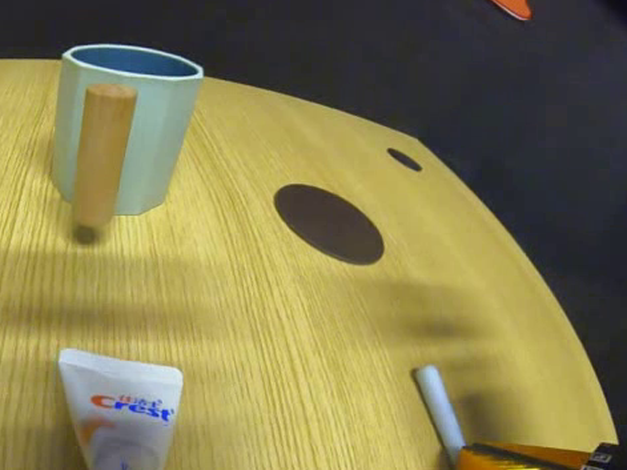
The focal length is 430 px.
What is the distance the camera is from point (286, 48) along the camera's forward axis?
54.5 centimetres

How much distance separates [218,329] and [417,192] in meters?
0.356

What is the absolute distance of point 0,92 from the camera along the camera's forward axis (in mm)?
309

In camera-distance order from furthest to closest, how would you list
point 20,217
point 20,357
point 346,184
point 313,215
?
point 346,184 > point 313,215 > point 20,217 > point 20,357

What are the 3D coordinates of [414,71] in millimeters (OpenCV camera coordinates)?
(170, -263, 558)

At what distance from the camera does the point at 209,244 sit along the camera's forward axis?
24.6 centimetres

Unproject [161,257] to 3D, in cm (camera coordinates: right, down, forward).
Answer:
(-8.1, 1.3, 21.9)

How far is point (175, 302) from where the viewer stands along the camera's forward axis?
19.9 centimetres

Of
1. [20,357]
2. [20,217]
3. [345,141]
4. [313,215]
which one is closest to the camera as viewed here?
[20,357]

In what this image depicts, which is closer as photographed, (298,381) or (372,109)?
(298,381)

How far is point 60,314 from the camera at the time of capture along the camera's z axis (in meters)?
0.161

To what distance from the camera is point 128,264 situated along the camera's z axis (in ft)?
0.669

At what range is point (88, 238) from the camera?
0.205 metres

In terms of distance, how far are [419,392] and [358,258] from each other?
0.370ft

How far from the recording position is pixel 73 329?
0.159 meters

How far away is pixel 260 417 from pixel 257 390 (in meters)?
0.015

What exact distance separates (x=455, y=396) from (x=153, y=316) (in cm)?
20.6

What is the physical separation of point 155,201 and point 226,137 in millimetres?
151

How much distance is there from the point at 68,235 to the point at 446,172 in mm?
572

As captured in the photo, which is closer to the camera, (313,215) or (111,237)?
(111,237)

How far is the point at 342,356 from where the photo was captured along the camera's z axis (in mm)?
229

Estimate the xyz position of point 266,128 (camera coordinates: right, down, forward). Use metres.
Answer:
(-0.039, -0.125, 0.434)

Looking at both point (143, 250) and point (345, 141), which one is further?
point (345, 141)
